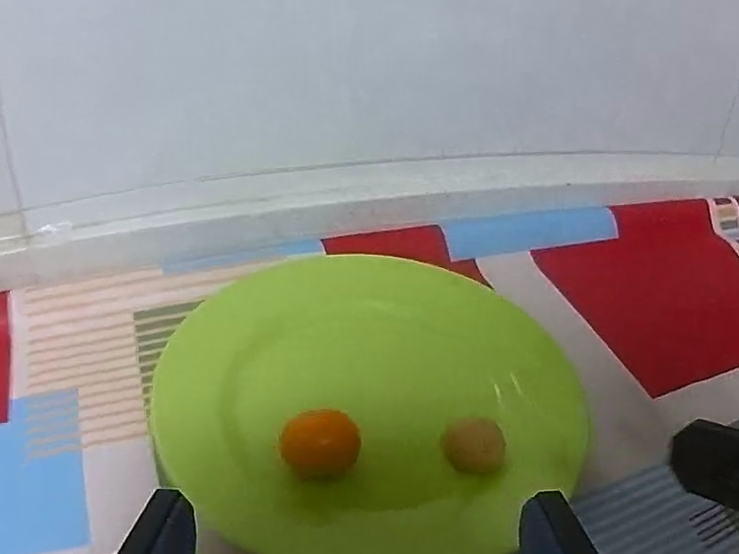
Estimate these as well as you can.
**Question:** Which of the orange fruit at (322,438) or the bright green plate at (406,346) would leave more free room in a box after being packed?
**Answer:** the orange fruit

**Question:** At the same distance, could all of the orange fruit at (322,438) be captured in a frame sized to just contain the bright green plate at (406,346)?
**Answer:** yes

